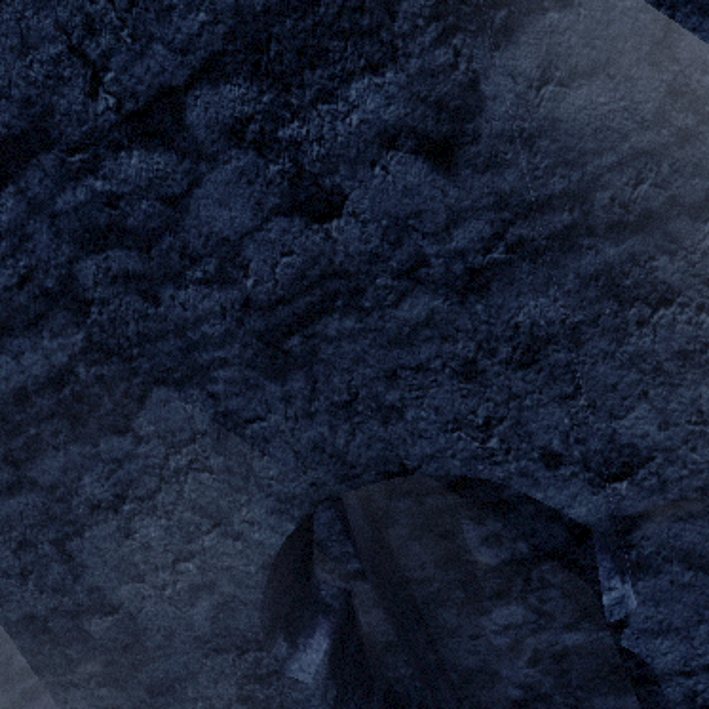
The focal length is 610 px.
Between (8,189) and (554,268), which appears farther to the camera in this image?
(8,189)

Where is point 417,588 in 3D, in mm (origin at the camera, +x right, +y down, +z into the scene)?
(286, 1067, 2669)

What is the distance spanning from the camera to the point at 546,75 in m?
1.31

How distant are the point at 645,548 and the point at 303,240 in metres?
1.19

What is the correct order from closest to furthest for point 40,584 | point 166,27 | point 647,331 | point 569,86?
point 569,86, point 647,331, point 166,27, point 40,584

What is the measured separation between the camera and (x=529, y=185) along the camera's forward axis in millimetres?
1380

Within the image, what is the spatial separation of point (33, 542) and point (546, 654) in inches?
84.8

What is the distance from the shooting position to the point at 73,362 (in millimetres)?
1859

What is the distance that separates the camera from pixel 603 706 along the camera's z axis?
8.48ft

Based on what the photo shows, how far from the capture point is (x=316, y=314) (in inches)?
63.2

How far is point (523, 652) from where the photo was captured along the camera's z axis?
262cm

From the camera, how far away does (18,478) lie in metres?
2.06

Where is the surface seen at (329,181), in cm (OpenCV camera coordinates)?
(-6, -41, 150)

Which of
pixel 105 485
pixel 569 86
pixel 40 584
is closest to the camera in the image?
pixel 569 86

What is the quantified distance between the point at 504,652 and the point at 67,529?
1918 mm

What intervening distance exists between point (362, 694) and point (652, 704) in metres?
1.15

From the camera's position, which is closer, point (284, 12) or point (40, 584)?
point (284, 12)

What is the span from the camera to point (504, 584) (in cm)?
254

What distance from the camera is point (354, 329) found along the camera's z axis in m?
1.59

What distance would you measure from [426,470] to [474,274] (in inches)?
21.5

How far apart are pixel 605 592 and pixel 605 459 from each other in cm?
52

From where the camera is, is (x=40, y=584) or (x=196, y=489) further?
(x=40, y=584)

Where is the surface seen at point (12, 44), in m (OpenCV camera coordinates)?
(-0.86, -0.77, 1.62)
